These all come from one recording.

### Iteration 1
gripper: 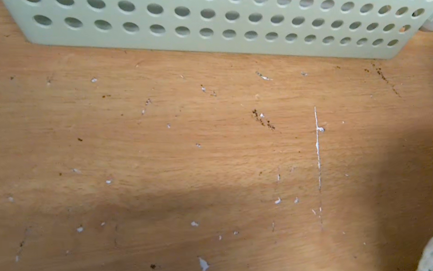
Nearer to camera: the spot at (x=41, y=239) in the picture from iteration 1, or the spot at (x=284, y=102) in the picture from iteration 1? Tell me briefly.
the spot at (x=41, y=239) in the picture from iteration 1
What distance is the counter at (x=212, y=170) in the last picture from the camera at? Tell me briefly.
I'd say 19.2cm.

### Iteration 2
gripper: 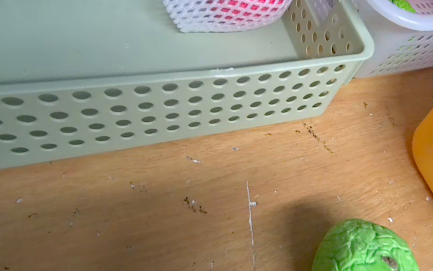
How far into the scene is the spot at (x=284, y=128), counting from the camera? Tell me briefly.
The depth is 26.5cm.
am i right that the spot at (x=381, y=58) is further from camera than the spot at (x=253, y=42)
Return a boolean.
false

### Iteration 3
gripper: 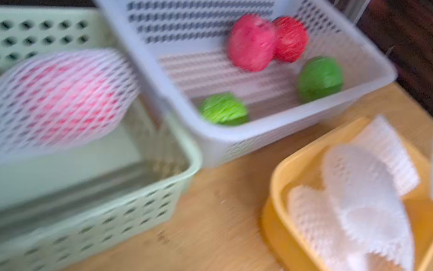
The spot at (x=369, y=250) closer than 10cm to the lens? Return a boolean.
false
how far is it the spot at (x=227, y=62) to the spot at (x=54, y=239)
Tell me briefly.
About 33.4cm, straight-line.
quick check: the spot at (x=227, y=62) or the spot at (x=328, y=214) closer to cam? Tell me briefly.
Closer: the spot at (x=328, y=214)
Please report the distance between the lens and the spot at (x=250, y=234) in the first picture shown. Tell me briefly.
The spot at (x=250, y=234) in the first picture shown sits about 17.7cm away.
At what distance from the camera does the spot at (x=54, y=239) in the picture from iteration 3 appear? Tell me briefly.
It's roughly 21.7cm from the lens.
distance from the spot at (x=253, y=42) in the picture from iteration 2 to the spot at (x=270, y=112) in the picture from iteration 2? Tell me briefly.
Around 9.5cm.
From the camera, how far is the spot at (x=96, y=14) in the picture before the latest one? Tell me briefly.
It's roughly 30.3cm from the lens.
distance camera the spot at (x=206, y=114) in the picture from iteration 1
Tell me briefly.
Roughly 20.8cm from the viewpoint.
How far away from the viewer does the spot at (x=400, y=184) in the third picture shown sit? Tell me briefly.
Its depth is about 35.4cm.
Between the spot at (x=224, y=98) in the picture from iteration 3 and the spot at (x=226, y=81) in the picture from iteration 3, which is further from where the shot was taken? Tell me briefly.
The spot at (x=226, y=81) in the picture from iteration 3 is further.
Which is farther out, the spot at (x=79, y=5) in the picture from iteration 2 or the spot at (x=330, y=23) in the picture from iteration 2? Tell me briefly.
The spot at (x=79, y=5) in the picture from iteration 2 sits farther back.
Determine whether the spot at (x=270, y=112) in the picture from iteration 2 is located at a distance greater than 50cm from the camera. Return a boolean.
false
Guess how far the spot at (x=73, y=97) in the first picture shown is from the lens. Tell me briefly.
Roughly 20.5cm.
